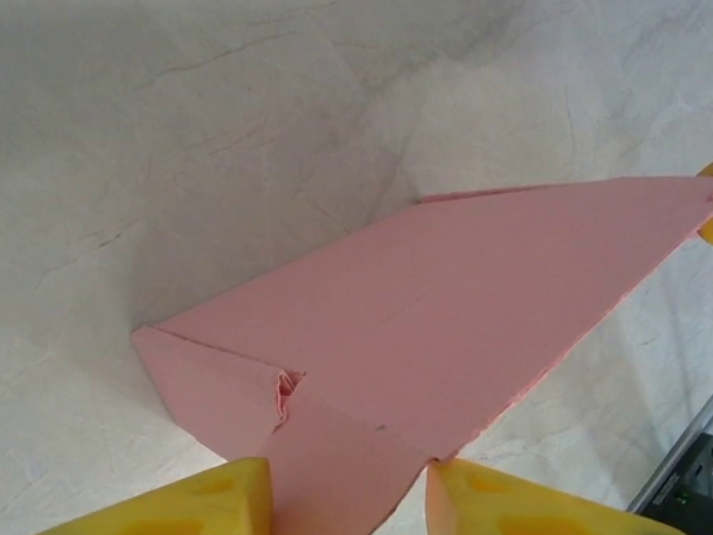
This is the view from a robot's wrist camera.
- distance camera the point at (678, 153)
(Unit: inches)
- Roughly 18.4in.
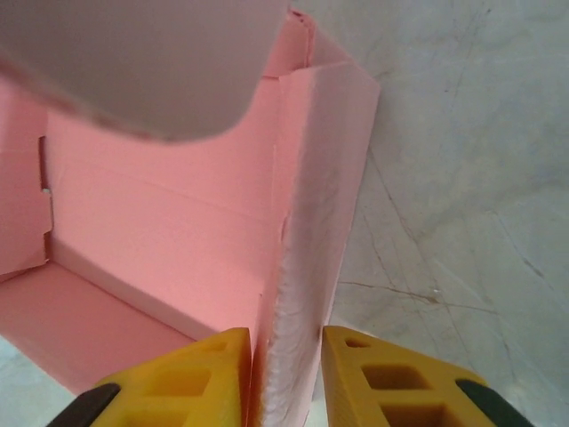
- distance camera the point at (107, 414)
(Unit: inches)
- Roughly 2.2in.
